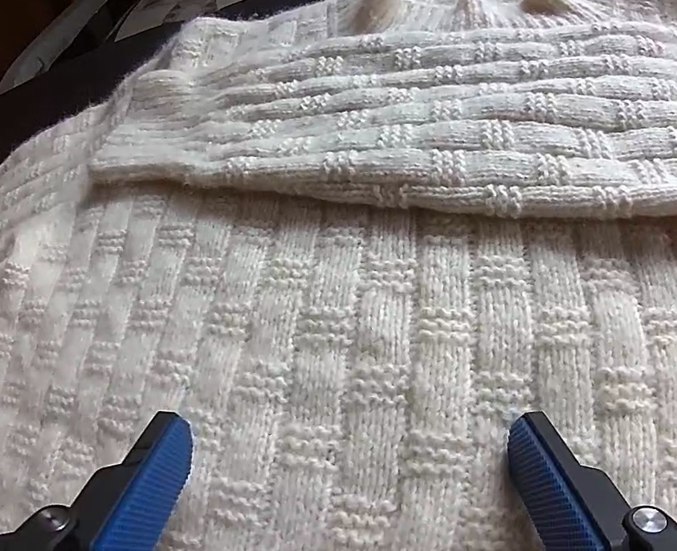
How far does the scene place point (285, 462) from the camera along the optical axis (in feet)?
0.423

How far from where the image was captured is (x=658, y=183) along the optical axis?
0.438ft

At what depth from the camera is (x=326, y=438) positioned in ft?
0.429

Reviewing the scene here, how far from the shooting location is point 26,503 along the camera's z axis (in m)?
0.136

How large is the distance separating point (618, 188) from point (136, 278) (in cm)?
17.5

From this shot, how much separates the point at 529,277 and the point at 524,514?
69mm

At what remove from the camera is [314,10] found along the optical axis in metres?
0.272

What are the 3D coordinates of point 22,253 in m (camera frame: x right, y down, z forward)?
(-0.151, -0.011, 0.203)

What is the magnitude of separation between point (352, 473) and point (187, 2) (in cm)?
74.0

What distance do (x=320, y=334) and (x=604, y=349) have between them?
8.3 centimetres

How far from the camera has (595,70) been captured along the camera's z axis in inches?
6.82

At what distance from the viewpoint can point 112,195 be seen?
22.0 centimetres

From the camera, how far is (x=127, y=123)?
239mm

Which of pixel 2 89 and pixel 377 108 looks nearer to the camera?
pixel 377 108

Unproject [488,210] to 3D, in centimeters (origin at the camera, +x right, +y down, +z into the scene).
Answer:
(4.8, -2.1, 15.4)

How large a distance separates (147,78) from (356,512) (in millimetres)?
239

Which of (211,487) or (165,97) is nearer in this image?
(211,487)

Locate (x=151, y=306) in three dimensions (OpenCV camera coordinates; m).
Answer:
(-0.069, 0.011, 0.173)

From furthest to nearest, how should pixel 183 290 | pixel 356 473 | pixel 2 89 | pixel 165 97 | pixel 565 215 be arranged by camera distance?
pixel 2 89 → pixel 165 97 → pixel 183 290 → pixel 565 215 → pixel 356 473

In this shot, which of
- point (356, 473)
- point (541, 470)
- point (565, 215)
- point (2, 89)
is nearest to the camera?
point (541, 470)

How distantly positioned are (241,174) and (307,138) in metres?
0.030

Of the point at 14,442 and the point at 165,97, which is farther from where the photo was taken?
the point at 165,97

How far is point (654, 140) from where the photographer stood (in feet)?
0.481
